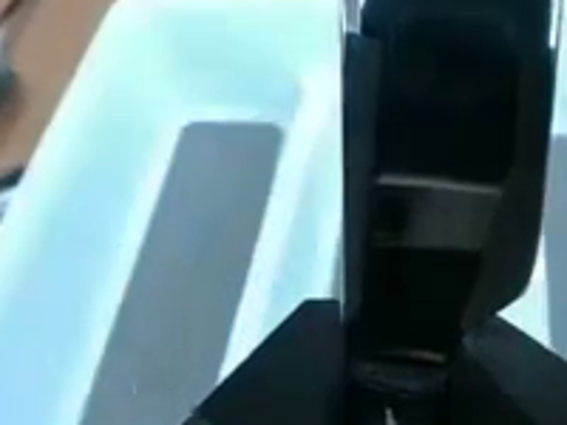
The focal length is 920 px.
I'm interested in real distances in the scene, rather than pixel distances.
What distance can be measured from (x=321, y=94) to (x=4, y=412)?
0.156 m

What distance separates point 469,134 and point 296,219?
0.638ft

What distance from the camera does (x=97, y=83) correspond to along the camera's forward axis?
0.272 meters

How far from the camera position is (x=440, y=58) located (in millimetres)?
83

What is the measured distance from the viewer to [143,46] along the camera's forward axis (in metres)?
0.291

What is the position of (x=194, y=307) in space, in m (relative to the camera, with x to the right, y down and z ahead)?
(-0.025, 0.027, 0.261)

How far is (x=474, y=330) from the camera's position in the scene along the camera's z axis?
0.094 metres

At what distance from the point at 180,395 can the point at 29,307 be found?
4.6cm

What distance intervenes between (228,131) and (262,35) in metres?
0.035

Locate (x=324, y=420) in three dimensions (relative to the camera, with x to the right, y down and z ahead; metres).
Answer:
(0.003, 0.017, 0.077)

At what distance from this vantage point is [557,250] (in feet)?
0.873

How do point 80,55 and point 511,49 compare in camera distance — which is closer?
point 511,49

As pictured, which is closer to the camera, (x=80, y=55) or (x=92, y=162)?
(x=92, y=162)

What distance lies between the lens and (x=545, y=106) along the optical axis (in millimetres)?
84

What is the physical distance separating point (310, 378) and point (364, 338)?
1.1cm

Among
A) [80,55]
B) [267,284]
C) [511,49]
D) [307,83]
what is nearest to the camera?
[511,49]

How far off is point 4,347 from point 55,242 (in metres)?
0.035

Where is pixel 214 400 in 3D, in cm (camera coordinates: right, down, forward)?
(-0.6, 1.6, 7.9)

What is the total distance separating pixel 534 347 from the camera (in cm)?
9.2

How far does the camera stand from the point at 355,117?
86mm

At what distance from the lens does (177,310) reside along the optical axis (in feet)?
0.855

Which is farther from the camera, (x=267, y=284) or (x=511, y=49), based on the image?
(x=267, y=284)

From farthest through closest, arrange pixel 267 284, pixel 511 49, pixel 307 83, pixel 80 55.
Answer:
pixel 80 55 → pixel 307 83 → pixel 267 284 → pixel 511 49
